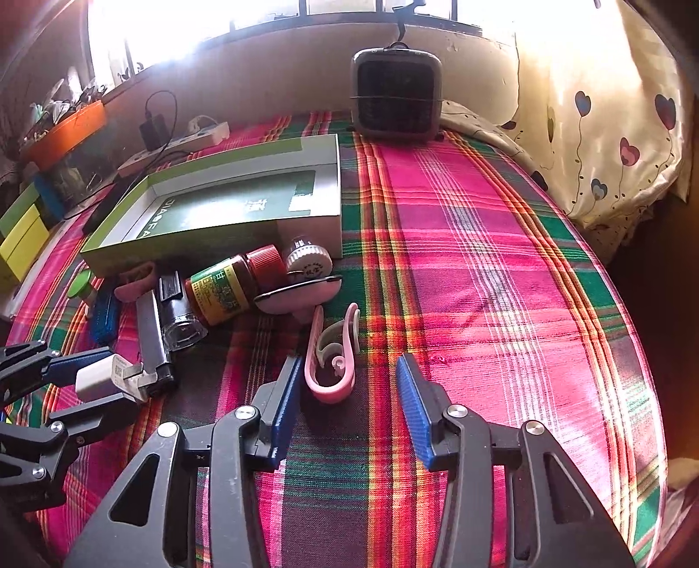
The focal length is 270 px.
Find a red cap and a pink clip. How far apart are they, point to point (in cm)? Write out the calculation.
Red cap: at (268, 267), depth ≈ 14.0 cm
Pink clip: at (321, 348), depth ≈ 12.8 cm
Difference across the image ≈ 5.1 cm
Depth difference = 14.0 - 12.8 = 1.2 cm
Straight-line distance = sqrt(difference across the image^2 + depth difference^2) = sqrt(5.1^2 + 1.2^2) = 5.2 cm
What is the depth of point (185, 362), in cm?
13.2
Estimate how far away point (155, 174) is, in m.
0.245
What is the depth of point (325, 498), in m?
0.090
